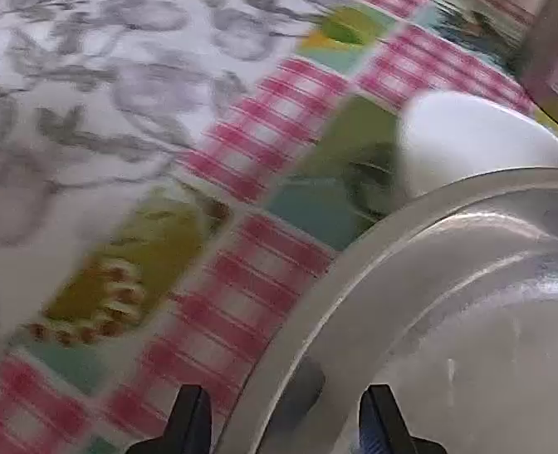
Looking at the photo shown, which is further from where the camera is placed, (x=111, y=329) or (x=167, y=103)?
(x=167, y=103)

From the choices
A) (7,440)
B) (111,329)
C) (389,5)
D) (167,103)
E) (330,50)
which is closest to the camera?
(7,440)

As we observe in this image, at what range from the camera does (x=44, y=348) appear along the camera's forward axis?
7.71 inches

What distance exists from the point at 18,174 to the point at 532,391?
25.3 centimetres

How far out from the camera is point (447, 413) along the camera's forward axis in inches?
5.25

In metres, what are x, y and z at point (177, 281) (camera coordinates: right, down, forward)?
(-0.046, 0.024, 0.226)

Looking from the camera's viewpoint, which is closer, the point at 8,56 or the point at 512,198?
the point at 512,198

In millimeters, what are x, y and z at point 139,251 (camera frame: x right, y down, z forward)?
(-65, 11, 231)

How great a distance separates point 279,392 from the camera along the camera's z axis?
10.2 centimetres

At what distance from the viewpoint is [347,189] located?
10.87 inches

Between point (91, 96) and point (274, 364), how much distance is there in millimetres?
233

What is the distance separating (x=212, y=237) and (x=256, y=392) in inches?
5.72

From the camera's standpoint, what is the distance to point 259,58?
0.326 metres

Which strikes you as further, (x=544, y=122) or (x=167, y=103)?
(x=544, y=122)

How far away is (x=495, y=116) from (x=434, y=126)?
40 millimetres

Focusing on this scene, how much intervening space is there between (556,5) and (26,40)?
394 mm

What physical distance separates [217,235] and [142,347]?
6.7 centimetres

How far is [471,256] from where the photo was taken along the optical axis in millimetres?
144

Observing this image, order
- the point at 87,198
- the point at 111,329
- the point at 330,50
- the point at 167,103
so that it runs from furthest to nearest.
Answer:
the point at 330,50 > the point at 167,103 > the point at 87,198 > the point at 111,329

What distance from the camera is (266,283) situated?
0.764 feet

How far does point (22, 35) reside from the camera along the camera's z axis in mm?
303

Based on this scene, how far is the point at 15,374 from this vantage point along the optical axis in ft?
0.611

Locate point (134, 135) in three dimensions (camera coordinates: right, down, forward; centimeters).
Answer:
(-7.9, -5.1, 27.1)
